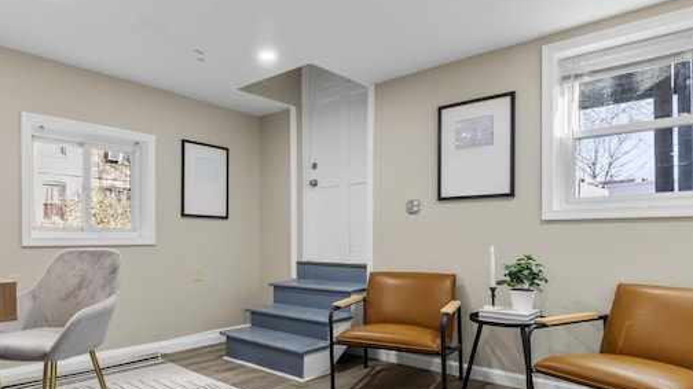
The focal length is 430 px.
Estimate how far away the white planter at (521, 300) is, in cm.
258.2
